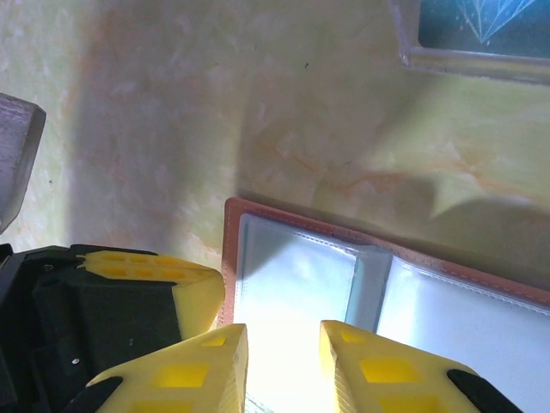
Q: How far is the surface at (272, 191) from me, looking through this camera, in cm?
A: Depth: 15.7 cm.
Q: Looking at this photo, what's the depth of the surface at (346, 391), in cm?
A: Roughly 6.1 cm from the viewpoint.
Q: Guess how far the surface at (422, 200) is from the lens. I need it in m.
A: Maybe 0.120 m.
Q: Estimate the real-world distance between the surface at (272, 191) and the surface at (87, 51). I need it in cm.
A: Looks like 17.8 cm.
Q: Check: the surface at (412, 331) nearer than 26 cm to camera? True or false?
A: True
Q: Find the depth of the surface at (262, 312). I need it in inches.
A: Somewhere near 6.7 in.
